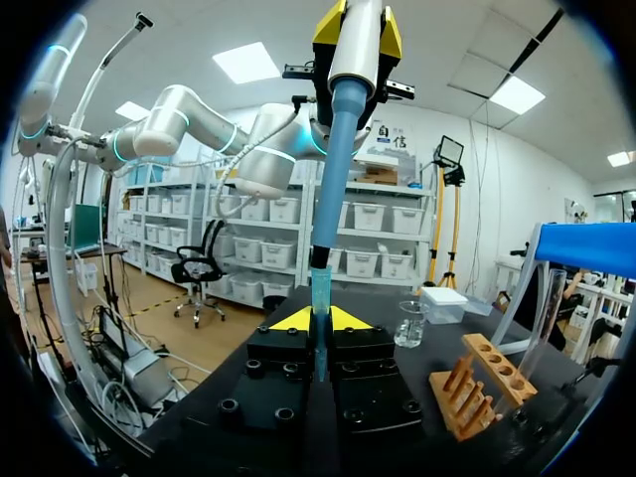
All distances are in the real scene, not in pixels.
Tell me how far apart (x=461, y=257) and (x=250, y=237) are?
2.517m

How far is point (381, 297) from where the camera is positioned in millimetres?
663

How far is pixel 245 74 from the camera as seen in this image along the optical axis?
5.778 feet

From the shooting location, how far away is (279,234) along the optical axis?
227.3cm

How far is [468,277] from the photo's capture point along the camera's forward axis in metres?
2.098

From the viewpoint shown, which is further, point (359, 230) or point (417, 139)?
point (417, 139)

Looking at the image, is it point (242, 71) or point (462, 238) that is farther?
point (462, 238)

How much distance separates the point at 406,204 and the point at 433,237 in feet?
2.001

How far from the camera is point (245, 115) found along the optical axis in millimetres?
2562

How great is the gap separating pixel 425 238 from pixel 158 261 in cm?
329.2

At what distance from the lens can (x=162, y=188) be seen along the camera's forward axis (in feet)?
8.512

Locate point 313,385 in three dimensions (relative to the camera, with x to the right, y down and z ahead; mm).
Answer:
(-12, 218, 242)

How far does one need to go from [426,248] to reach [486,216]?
1.031 m

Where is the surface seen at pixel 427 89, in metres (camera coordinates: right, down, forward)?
(1.231, -1.656, 1.794)

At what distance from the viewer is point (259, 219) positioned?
197.8cm

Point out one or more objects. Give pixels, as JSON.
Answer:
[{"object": "beaker", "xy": [409, 325]}, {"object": "test tube", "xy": [319, 338]}]

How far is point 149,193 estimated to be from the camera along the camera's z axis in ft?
8.160

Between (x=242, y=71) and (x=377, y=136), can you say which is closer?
(x=242, y=71)
